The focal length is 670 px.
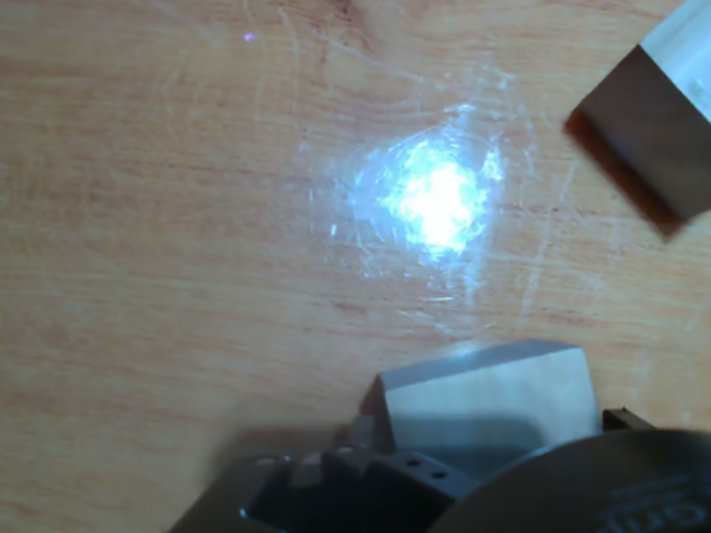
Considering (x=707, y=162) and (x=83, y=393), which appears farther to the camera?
(x=83, y=393)

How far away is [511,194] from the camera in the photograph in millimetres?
251

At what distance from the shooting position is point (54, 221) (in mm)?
248

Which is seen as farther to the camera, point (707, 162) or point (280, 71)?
point (280, 71)

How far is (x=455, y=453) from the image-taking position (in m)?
0.186

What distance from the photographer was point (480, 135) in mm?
253

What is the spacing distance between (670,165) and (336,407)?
145mm

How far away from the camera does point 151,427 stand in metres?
0.244

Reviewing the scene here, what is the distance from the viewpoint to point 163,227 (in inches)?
9.80

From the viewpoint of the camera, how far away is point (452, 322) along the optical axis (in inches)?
9.76

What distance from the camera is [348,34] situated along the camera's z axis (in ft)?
0.837

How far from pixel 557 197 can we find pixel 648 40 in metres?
0.069

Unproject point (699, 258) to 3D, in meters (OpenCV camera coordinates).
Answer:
(0.130, -0.003, 0.250)

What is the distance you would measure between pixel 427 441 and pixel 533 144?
0.412ft

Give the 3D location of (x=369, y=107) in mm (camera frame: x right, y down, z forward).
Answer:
(5, -60, 253)

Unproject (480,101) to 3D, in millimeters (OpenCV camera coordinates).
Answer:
(48, -63, 254)

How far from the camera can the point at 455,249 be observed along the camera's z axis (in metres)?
0.250

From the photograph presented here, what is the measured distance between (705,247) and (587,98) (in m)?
0.073

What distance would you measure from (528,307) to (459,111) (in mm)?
78

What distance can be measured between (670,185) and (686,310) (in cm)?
4.8
